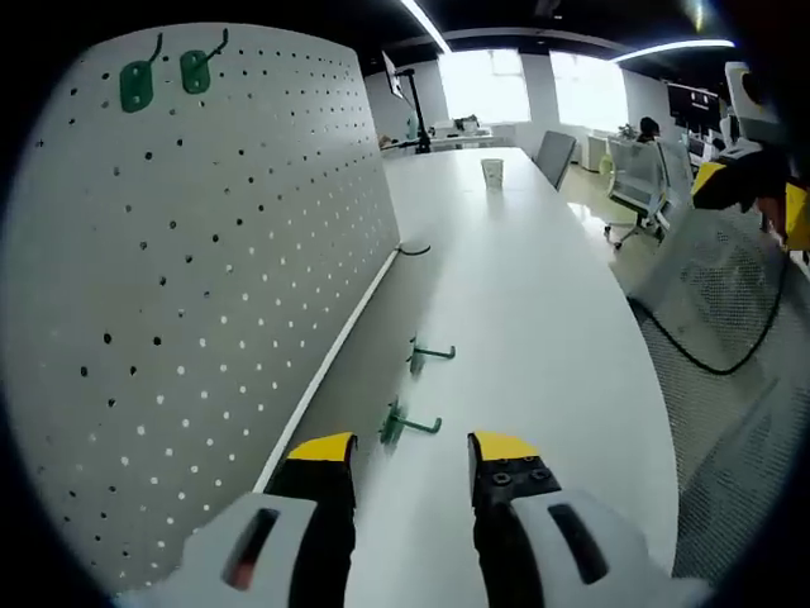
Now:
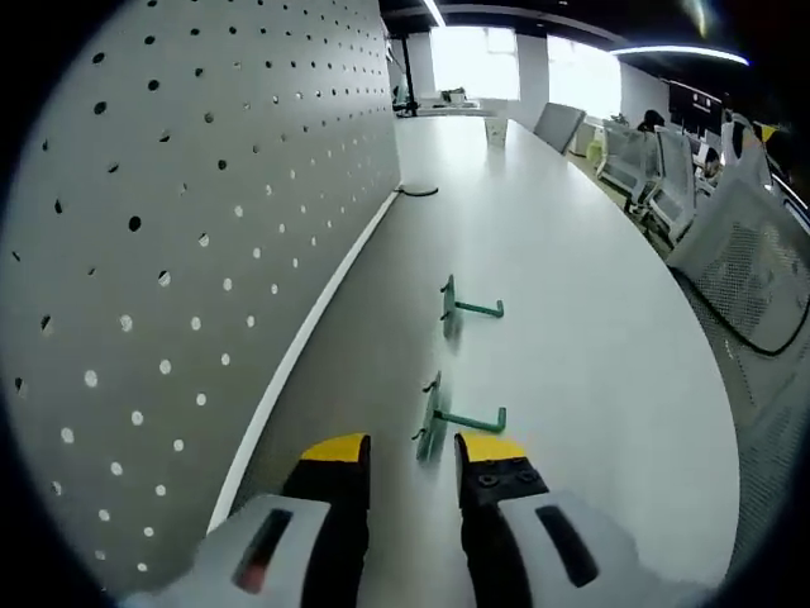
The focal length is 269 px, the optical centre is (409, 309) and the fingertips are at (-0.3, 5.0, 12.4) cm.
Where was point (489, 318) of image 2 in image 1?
[443, 359]
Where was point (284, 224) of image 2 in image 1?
[280, 299]
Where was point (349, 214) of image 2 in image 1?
[347, 284]
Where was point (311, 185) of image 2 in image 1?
[307, 258]
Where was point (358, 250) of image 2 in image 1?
[354, 320]
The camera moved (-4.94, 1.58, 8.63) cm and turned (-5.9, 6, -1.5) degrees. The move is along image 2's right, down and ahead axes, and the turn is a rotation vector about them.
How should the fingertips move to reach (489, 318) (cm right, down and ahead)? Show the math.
In image 1: (443, 359)
Lens distortion: small
Corrected for the turn = (443, 359) rotated by (5.9, -6, 1.5) degrees = (413, 331)
Disparity in x = 413 - 489 = -76 px
Pixels from centre = 413 - 409 = 4 px
Depth = (focal length × move right - pixels from centre × move ahead) / disparity = (269 × (-4.94) - 4 × 8.63) / (-76) = (-1328.86 - 34.52) / (-76) = -1363.38 / (-76) = 17.9 cm
Right of the camera ≈ 5.5 cm
Down from the camera ≈ 0.6 cm
From the fingertips = (right, down, depth) - fingertips = (5.5, 0.6, 17.9) - (-0.3, 5.0, 12.4) = (5.8, -4.4, 5.5) cm
Would closing now pinch that exact spot? no
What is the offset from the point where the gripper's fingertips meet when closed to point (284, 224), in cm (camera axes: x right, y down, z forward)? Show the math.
In image 1: (280, 299)
Lens distortion: too large to triangulate
Depth ≈ 14.3 cm
Right of the camera ≈ -7.5 cm
Down from the camera ≈ -5.1 cm
From the fingertips = (right, down, depth) - fingertips = (-7.5, -5.1, 14.3) - (-0.3, 5.0, 12.4) = (-7.2, -10.1, 1.9) cm
Would closing now pinch that exact spot? no
